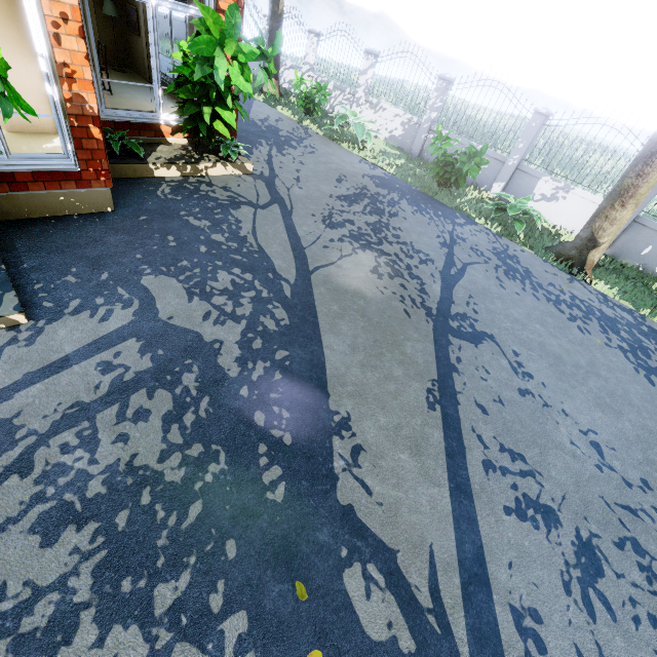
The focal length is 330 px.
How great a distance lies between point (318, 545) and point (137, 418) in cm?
175

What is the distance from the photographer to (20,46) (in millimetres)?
4648

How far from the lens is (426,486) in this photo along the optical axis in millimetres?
2906

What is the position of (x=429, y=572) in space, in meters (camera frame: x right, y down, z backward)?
(0.74, 1.80, -2.42)

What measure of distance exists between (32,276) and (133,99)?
6789mm

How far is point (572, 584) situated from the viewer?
2604mm

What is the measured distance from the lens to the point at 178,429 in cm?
273

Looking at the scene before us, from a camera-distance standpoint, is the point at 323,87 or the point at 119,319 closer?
the point at 119,319

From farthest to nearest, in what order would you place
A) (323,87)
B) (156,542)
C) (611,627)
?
(323,87)
(611,627)
(156,542)

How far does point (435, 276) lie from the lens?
5844mm

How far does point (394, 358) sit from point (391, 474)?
4.80 ft

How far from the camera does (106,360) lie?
3027 mm

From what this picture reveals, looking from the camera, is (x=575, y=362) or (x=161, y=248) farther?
(x=575, y=362)

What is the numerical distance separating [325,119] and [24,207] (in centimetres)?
1200

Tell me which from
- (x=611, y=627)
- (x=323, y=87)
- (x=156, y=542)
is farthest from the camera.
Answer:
(x=323, y=87)

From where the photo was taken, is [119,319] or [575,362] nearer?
[119,319]

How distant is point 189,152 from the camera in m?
6.57

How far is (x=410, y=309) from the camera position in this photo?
4879mm

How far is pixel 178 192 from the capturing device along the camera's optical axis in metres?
5.76

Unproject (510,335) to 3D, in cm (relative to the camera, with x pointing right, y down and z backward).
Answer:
(280, 10, -505)

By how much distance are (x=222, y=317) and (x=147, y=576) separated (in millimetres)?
2426

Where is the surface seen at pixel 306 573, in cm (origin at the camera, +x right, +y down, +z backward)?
(-15, 166, -223)

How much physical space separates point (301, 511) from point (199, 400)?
4.25 ft
